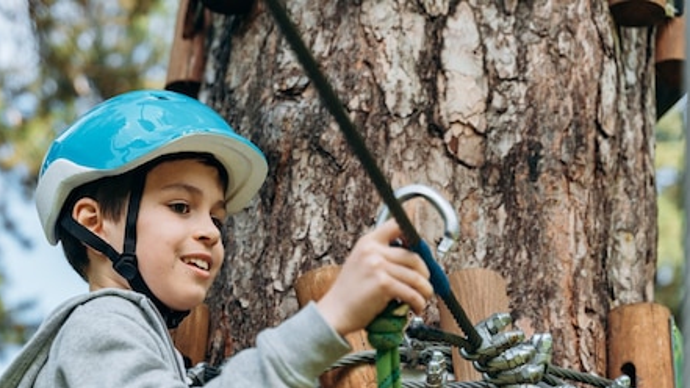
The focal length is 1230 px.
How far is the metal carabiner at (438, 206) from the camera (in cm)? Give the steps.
Edges: (381, 205), (456, 241)
Real size ≈ 9.9 cm
Size in the image = √((456 - 381)² + (241 - 205)²) = 83 px
Depth = focal length · real size / size in the image = 1230 · 9.9 / 83 = 146.7 cm
